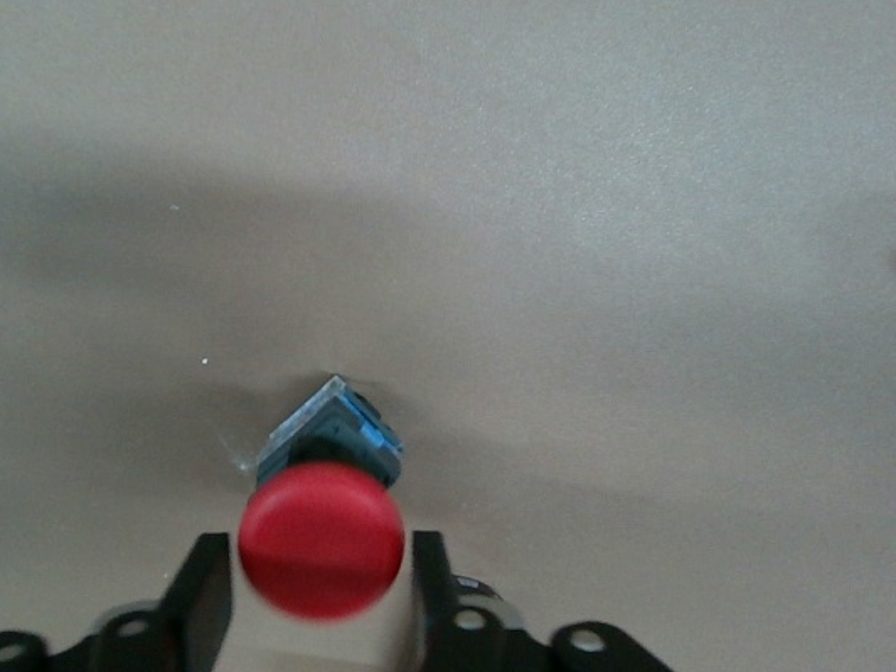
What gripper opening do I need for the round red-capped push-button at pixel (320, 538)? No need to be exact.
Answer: 4 cm
